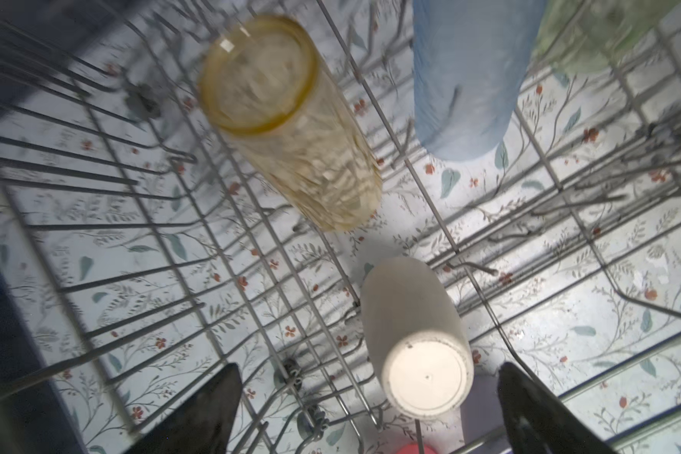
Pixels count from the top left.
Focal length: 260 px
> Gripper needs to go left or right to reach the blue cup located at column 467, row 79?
Right
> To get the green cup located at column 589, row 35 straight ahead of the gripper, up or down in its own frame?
Up
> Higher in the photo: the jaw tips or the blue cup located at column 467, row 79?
The blue cup located at column 467, row 79
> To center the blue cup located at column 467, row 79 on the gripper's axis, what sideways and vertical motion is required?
Right 58 millimeters, then up 93 millimeters
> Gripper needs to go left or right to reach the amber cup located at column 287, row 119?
Left
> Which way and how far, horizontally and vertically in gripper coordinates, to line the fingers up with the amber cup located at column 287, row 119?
Left 36 millimeters, then up 77 millimeters
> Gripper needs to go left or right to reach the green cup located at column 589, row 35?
Right
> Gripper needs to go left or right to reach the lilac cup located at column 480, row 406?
Right
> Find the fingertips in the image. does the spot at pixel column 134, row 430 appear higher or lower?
Lower
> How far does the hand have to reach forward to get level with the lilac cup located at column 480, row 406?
~74 millimeters
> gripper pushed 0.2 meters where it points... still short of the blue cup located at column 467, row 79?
No
